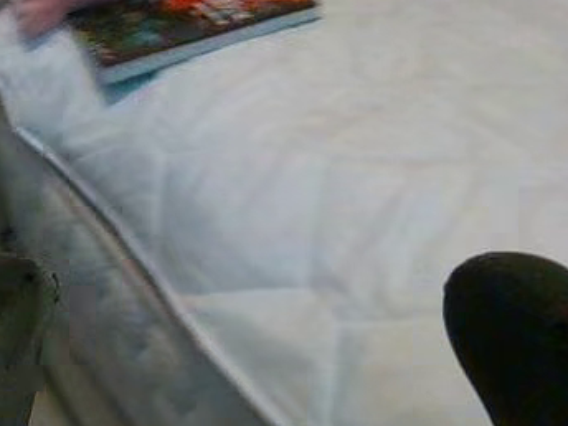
What's the z-distance of the spot at pixel [200, 208] from the camera in cm? Format: JSON
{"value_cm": 43}

Between the book near [187, 14] and the spot at pixel [225, 198], what's the distance in cm? Format: JSON
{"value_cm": 24}

How far is the book near [187, 14] from where the picture was taken in cm? Format: JSON
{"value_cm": 60}

If you measured straight from the spot at pixel [4, 101] to the spot at pixel [501, 332] with a ruler, what would you get in cm? Format: JSON
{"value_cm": 61}

Let me know whether the spot at pixel [395, 278] is farther from the camera than 70 cm. Format: JSON
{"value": false}

Work out how far the spot at pixel [225, 198] is from the camera's viewpoint. I need it in cm. Format: JSON
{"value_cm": 43}

In this image, which is closer: the spot at pixel [501, 332] or the spot at pixel [4, 101]? Format: JSON
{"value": "spot at pixel [501, 332]"}

